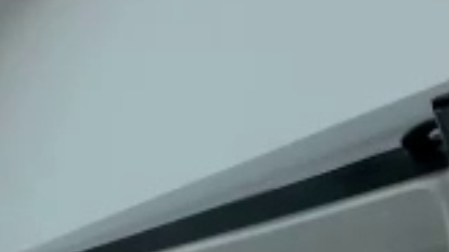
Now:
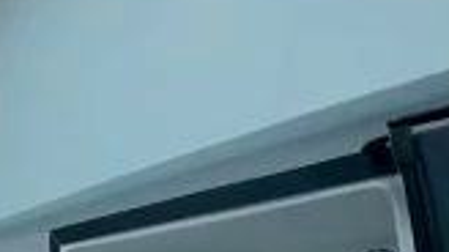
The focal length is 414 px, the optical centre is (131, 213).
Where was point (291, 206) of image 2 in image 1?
[319, 220]
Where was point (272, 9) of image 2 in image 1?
[286, 22]
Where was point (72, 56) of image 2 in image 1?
[86, 84]
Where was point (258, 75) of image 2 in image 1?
[276, 91]
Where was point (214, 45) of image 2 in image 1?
[229, 63]
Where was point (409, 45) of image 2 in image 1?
[433, 47]
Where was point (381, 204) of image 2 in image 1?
[427, 208]
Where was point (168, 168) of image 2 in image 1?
[187, 194]
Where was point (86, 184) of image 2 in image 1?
[103, 215]
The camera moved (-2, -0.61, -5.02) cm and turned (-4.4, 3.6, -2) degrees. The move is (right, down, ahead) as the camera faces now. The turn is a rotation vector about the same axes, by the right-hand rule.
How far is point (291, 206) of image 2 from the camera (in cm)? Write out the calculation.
Same point in image 1: (319, 220)
Lens distortion: too large to triangulate
Estimated depth ≈ 31.3 cm
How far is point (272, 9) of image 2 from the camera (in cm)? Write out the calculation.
Same point in image 1: (286, 22)
Lens distortion: too large to triangulate
Estimated depth ≈ 92.0 cm
